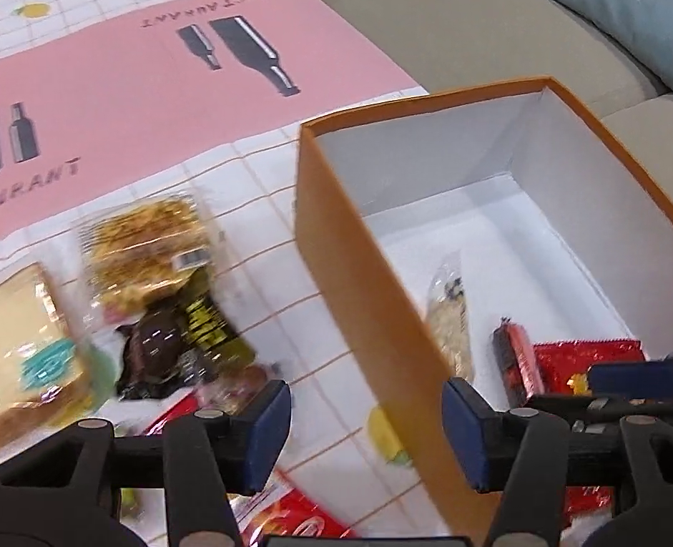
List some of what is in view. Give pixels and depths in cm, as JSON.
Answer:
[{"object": "desk", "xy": [76, 87], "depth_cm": 48.8}, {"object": "dark packet", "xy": [180, 341], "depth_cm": 32.1}, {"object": "waffle pack", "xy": [144, 252], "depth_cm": 35.5}]

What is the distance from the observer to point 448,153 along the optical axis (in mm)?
398

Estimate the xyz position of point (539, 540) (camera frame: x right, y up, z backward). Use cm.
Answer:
(2.6, -3.5, -6.0)

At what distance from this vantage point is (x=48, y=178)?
1.370 ft

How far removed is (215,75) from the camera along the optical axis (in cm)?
51.1

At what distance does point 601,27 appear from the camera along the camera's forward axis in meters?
0.62

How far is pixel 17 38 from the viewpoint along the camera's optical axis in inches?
21.24

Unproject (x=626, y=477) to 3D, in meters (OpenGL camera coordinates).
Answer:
(0.048, -0.035, -0.075)

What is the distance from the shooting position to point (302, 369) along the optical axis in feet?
1.14

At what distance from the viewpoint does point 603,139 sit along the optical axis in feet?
1.13

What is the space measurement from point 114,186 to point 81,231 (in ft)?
0.17

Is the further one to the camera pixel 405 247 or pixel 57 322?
pixel 405 247

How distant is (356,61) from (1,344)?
442 millimetres

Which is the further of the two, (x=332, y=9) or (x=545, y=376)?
(x=332, y=9)

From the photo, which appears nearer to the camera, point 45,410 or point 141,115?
point 45,410

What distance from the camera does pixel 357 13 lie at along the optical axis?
61.1 centimetres

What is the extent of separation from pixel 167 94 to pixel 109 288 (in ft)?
0.78

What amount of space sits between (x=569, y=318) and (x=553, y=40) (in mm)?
415
